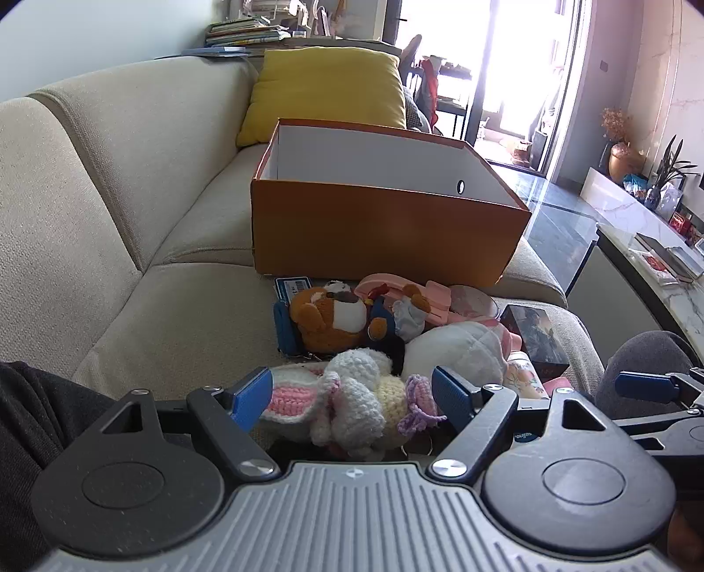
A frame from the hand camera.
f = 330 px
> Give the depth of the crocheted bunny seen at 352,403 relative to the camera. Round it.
It's 19 centimeters away.
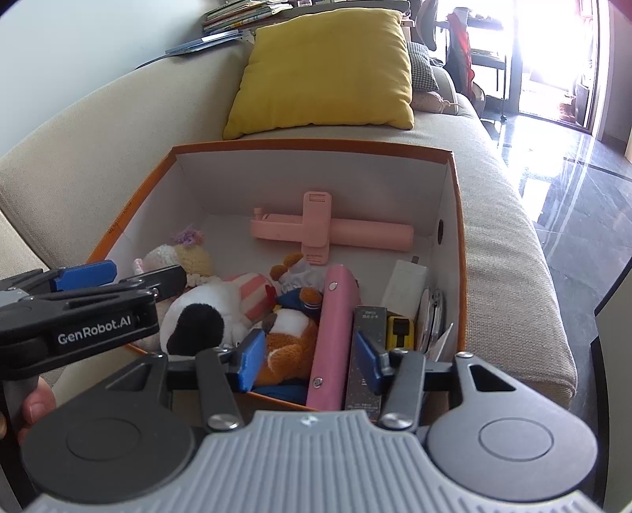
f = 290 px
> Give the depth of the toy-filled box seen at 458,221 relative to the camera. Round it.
It's 19 centimeters away.
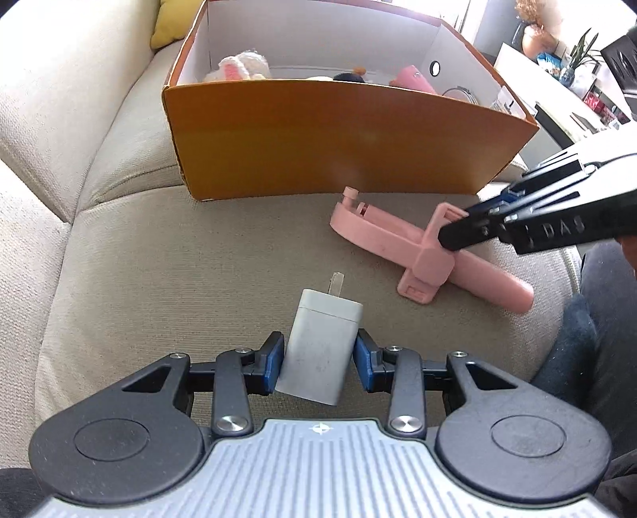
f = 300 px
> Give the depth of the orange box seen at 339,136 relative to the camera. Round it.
It's 18 centimeters away.
